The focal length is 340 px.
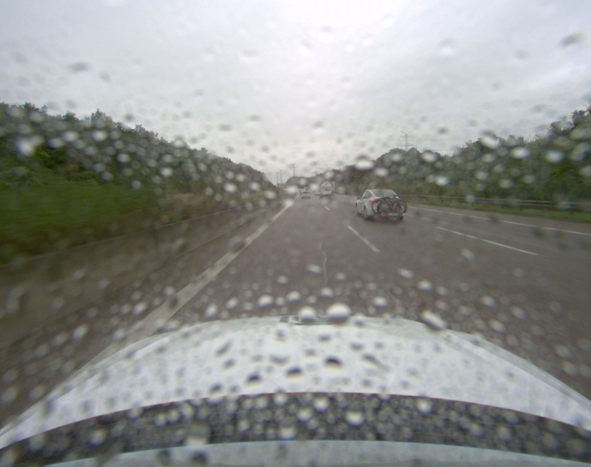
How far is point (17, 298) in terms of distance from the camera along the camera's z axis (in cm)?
378

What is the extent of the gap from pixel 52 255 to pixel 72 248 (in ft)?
1.39

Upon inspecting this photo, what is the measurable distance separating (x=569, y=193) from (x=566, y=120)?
62.9 m

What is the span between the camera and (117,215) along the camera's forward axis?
224 inches

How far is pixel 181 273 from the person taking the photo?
6622 mm

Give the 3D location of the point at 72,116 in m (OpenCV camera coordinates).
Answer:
(-44.35, -22.96, 65.34)

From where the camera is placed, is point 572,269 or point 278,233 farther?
point 278,233

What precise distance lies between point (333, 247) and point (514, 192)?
24649mm

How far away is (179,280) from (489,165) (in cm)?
4462

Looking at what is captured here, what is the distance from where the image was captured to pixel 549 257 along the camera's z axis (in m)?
7.59

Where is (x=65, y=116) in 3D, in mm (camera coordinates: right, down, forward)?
(-45343, -22955, 64997)

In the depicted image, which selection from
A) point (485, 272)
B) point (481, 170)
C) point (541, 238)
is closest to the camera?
point (485, 272)

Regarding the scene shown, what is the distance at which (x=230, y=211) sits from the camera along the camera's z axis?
1369 centimetres

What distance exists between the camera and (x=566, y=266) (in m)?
6.66

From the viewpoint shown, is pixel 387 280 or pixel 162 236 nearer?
pixel 387 280

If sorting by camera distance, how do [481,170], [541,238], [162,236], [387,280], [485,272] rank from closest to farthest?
[387,280]
[485,272]
[162,236]
[541,238]
[481,170]

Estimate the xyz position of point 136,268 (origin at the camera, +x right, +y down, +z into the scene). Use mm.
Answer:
(-2745, 575, 6014)

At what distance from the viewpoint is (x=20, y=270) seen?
12.5 ft

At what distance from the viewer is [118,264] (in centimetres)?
569

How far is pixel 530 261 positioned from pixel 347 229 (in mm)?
6943

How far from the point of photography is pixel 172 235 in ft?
25.6

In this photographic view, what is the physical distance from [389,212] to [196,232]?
28.8 feet
